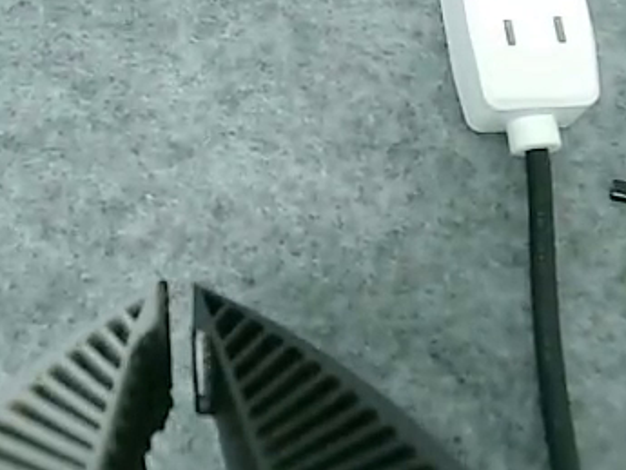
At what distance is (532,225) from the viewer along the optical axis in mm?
173

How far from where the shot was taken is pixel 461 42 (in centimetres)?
17.3

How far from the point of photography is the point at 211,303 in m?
0.121

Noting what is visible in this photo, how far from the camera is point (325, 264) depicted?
0.168 meters

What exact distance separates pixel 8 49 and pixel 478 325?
0.367 feet

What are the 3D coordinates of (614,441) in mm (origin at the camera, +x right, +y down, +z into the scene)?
(58, 40, 171)

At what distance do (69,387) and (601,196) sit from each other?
12.4 centimetres

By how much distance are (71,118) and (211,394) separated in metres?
0.078

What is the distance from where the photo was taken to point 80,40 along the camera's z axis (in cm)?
16.8

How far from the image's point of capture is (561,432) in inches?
6.53

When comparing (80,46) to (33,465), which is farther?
(80,46)

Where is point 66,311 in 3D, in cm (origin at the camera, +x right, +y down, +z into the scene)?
(-4.7, 1.5, 15.7)

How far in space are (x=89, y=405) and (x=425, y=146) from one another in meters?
0.101

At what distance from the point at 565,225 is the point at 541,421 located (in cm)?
4.0

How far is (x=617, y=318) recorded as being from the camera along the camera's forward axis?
0.576 feet

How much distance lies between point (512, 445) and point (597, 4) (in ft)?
0.324

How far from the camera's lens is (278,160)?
0.558ft

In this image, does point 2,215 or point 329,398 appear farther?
point 2,215

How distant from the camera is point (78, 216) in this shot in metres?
0.161

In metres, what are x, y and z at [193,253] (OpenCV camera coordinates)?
(-0.024, 0.004, 0.164)
